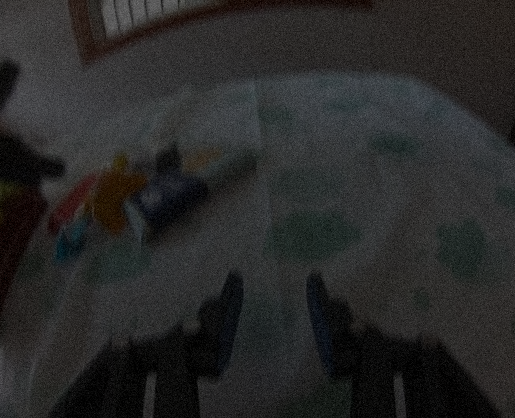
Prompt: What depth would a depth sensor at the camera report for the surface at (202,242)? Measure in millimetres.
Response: 174 millimetres

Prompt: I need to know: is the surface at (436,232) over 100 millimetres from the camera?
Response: yes

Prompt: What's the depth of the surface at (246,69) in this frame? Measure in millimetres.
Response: 1046 millimetres

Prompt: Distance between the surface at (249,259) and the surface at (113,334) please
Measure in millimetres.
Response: 110 millimetres

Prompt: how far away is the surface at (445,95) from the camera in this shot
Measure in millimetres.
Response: 1017 millimetres

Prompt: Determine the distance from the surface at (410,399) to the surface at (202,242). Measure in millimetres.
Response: 159 millimetres

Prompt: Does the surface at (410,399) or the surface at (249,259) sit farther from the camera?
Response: the surface at (249,259)

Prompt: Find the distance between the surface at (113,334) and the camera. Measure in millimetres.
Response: 126 millimetres

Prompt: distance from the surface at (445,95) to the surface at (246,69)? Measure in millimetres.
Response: 1190 millimetres

